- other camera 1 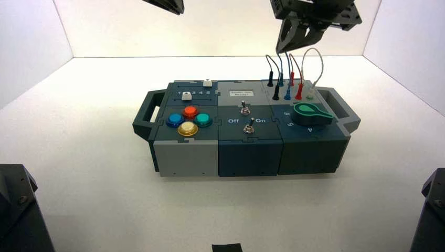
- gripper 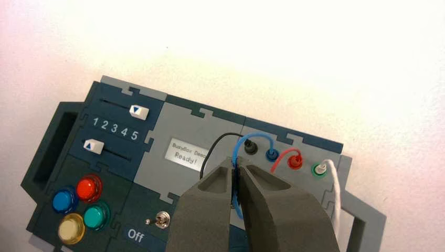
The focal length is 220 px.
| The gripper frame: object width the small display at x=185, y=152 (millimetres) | 25 |
